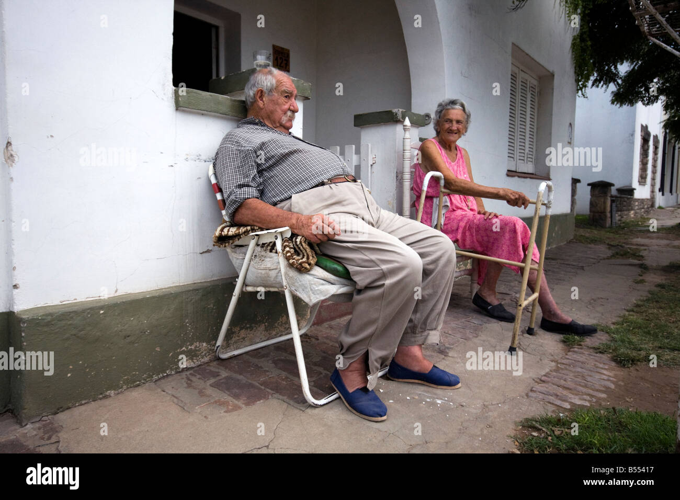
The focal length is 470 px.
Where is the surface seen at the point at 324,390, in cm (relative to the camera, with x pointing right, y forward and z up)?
(-7, 217, -65)

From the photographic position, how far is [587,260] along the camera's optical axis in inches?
249

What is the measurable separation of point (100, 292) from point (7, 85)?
2.88 ft

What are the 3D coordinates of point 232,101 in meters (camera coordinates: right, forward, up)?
(-0.58, 2.51, 0.80)

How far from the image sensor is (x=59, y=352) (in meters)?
1.89

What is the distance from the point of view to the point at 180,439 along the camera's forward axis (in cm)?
176

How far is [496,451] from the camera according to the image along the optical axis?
5.73 feet

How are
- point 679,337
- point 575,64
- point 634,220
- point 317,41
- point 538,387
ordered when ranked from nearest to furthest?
1. point 538,387
2. point 679,337
3. point 317,41
4. point 575,64
5. point 634,220

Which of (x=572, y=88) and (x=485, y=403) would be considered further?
(x=572, y=88)

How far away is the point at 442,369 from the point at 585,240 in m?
7.24

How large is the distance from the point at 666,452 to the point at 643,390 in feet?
2.38

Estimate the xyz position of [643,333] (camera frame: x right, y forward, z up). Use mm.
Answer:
(2076, 3189, -571)

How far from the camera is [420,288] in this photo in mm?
2137

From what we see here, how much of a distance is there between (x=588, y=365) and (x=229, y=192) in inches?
85.4

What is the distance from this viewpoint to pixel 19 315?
1812 millimetres

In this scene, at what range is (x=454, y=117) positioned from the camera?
3395 mm

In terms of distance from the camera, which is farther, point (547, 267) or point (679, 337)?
point (547, 267)

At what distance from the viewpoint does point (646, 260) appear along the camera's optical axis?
6.46 m

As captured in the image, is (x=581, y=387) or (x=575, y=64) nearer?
(x=581, y=387)

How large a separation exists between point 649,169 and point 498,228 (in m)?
18.0

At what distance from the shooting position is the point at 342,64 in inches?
215

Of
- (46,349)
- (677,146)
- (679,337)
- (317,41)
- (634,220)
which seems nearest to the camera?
(46,349)

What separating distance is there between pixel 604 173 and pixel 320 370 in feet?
50.3
